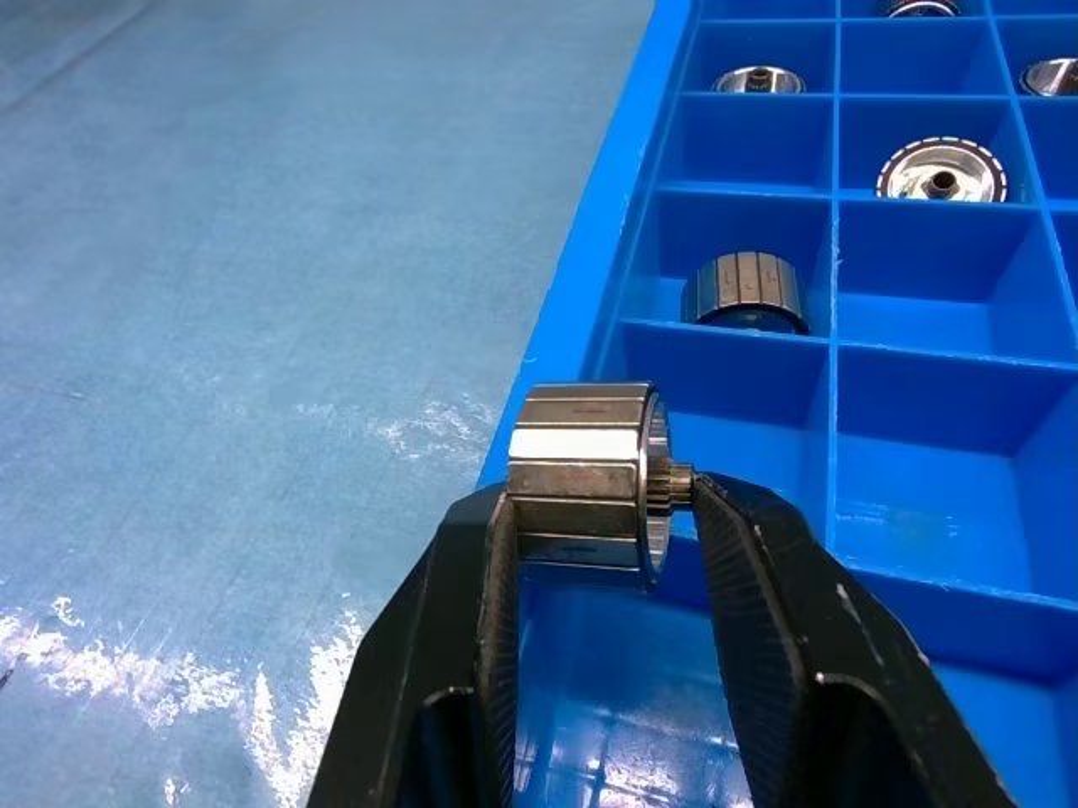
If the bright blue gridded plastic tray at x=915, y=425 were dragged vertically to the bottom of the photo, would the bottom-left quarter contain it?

no

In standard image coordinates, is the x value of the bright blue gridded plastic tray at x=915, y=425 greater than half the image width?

yes

